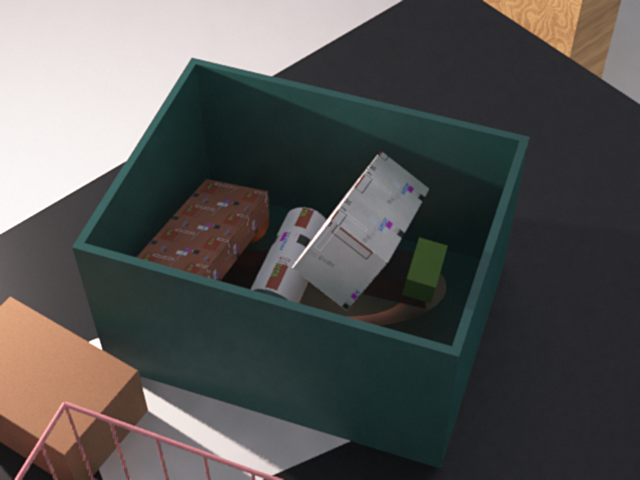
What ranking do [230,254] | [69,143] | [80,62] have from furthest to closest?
1. [80,62]
2. [69,143]
3. [230,254]

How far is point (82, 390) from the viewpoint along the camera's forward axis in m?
1.158

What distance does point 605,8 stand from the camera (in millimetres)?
2208

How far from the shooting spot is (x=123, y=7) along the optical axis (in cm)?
277.3

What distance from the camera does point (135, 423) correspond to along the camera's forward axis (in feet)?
4.011

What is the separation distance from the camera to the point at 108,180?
57.46 inches

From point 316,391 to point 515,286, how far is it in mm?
323

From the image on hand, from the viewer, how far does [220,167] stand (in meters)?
1.404

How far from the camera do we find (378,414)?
114.8 cm

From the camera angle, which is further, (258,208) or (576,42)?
(576,42)

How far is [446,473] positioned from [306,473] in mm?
151

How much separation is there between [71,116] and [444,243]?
1399mm

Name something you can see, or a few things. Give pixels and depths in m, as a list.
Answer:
- box (362, 231): 1.084 m

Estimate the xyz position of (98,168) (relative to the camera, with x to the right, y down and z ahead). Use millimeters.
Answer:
(-488, -157, 2425)

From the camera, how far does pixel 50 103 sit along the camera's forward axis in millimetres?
2556

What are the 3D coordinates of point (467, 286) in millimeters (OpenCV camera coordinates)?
(179, 57, 1340)

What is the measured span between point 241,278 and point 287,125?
0.639 feet

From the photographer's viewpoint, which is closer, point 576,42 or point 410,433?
point 410,433
